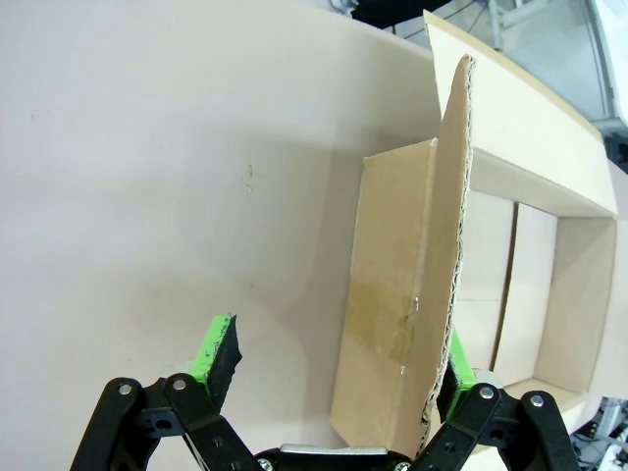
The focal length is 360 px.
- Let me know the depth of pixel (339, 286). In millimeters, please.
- 316 mm
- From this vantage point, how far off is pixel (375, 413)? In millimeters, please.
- 251 mm
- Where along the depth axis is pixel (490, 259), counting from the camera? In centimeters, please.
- 38.1 cm
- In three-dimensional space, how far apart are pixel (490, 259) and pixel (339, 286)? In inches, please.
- 7.7 in
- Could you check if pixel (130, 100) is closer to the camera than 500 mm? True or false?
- True
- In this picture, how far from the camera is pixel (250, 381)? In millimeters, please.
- 289 mm
